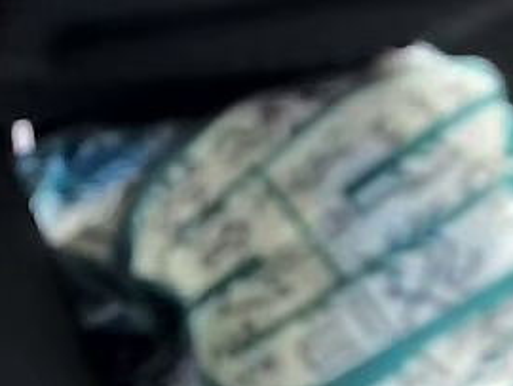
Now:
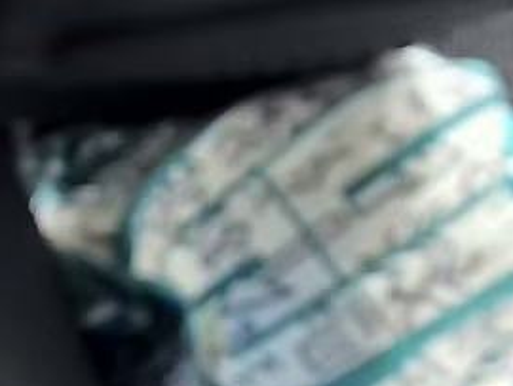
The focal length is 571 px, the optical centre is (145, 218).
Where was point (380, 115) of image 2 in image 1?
moved
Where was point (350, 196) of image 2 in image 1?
moved
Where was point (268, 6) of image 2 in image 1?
on the gripper
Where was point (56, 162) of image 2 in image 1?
moved
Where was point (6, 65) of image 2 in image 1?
on the gripper
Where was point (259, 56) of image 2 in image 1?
on the gripper
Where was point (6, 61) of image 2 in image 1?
on the gripper
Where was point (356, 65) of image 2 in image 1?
on the gripper
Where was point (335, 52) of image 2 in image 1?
on the gripper
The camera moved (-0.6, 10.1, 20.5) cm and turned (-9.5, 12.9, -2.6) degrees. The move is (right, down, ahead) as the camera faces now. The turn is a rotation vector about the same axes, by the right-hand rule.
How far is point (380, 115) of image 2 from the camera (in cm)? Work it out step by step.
Match in image 1: it moved, so can't triangulate
Depth by eye ~ 7.9 cm
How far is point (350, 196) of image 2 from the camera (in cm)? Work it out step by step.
Match in image 1: it moved, so can't triangulate
Depth by eye ~ 8.2 cm
